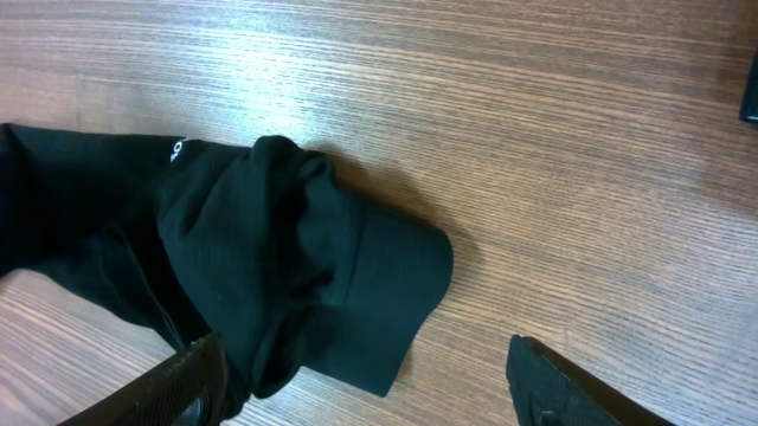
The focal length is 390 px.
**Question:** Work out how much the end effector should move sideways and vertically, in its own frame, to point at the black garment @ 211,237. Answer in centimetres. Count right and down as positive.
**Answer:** (-9.0, 2.8)

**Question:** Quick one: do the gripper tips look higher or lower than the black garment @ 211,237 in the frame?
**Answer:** lower

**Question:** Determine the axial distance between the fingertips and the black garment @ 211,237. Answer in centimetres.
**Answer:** 11.2

